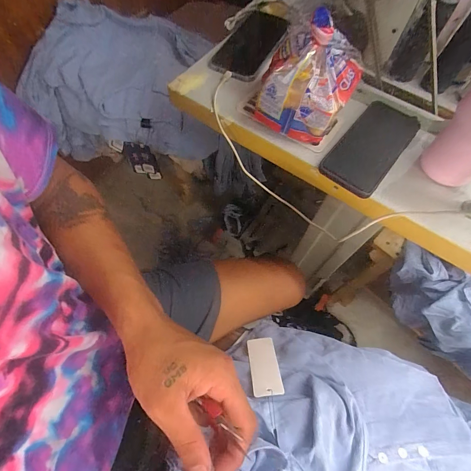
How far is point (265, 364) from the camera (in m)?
0.492
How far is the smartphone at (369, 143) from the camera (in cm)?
41.7
